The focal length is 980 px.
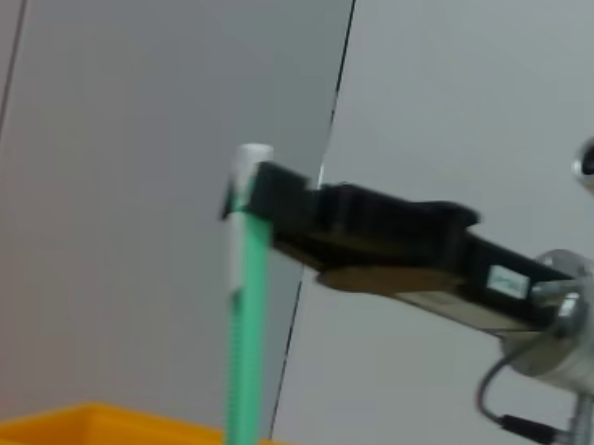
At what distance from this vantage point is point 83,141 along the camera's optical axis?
0.640 metres

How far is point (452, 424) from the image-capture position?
2.945ft

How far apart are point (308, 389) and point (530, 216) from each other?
26.6 centimetres

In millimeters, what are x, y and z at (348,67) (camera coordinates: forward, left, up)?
(957, -50, 150)

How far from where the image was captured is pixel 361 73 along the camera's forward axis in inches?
37.51

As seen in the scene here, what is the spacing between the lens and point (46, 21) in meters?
0.597

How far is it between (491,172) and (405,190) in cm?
8.2

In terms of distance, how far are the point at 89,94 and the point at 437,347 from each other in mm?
422

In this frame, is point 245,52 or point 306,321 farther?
point 306,321

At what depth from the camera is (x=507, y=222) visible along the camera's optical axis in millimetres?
901

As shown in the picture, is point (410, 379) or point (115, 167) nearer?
point (115, 167)

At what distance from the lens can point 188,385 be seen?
79.7cm

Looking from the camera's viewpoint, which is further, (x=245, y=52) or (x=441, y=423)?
(x=441, y=423)

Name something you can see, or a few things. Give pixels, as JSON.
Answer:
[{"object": "glue", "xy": [241, 340]}]

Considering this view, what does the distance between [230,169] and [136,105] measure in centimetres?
13.7

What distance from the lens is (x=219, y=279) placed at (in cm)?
81.6

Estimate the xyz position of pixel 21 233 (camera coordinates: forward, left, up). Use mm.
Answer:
(603, 163, -7)

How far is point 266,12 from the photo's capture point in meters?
0.823
